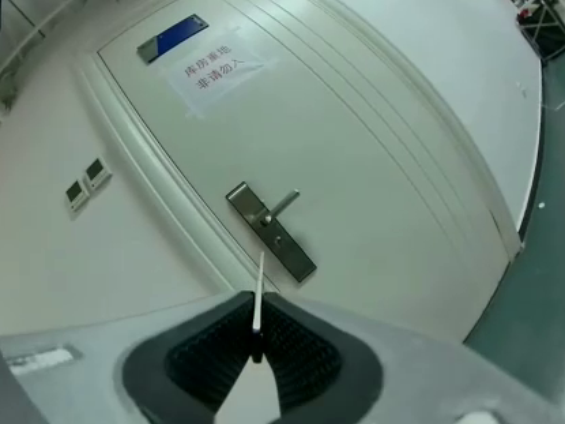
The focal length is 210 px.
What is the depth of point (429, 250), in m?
0.58
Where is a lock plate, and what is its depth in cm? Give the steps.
Position in the image: (245, 201)
Opposite edges: (234, 188), (308, 275)
Apparent span = √((308 - 234)² + (275 - 188)²) = 114 px
Real span ≈ 32.8 cm
Depth = focal length · real span / apparent span = 210 · 32.8 / 114 = 60.4 cm
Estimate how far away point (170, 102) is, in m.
0.62
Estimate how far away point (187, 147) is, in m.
0.60
